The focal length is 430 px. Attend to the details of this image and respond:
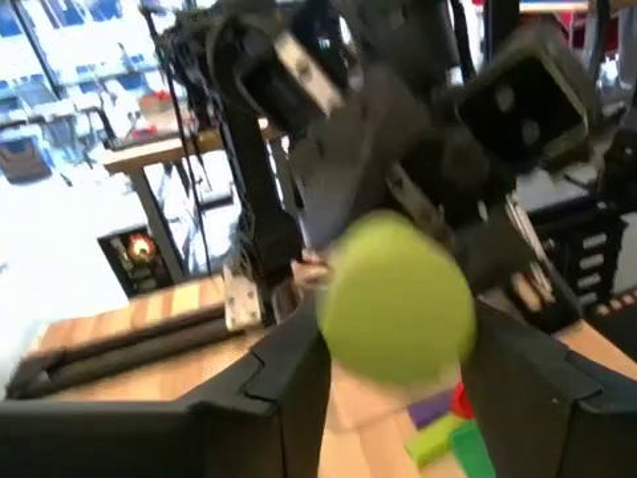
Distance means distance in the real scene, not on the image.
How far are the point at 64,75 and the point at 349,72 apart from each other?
429.7 cm

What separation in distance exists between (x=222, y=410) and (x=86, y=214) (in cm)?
425.5

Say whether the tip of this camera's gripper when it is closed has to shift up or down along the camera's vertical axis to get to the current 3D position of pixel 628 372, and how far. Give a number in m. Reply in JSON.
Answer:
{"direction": "down", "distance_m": 0.127}

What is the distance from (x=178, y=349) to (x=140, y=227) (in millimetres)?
1486

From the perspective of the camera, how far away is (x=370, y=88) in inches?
6.52

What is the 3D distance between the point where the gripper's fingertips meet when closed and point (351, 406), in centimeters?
41.9

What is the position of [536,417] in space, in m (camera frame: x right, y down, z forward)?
(0.034, 0.028, 0.064)

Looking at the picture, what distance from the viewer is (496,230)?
168 mm

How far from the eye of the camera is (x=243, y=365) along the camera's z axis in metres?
0.070

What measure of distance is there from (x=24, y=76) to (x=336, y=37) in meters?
4.378

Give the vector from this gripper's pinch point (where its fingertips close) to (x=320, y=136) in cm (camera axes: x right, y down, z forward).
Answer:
(-1.8, -6.2, 6.9)

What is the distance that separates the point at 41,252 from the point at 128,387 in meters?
3.221

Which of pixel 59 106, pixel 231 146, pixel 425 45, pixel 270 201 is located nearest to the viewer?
pixel 425 45

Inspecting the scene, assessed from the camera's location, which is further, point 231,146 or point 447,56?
point 231,146

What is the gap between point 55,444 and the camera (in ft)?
0.124

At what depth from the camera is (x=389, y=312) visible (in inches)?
3.30

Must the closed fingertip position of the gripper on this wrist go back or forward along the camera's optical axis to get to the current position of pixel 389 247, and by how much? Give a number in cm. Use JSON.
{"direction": "back", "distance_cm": 2.5}

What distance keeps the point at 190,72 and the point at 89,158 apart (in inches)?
163.25

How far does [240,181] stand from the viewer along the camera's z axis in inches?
20.96

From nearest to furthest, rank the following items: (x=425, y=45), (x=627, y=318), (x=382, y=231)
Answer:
(x=382, y=231), (x=425, y=45), (x=627, y=318)

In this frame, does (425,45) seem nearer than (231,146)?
Yes

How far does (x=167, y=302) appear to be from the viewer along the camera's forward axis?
29.93 inches

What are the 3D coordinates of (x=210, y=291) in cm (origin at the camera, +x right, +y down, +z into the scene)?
(-18.6, 9.1, 76.2)

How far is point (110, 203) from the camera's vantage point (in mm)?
3915

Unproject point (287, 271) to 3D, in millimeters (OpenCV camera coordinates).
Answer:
(-44, 47, 630)

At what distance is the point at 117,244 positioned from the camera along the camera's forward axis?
2.008 meters
